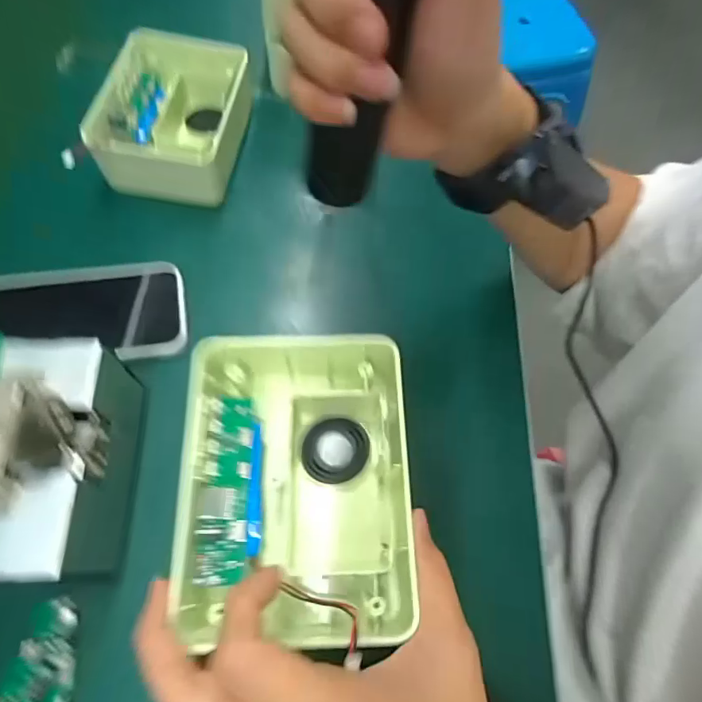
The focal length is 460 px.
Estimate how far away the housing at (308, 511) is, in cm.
24.3
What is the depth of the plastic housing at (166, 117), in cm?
41.5
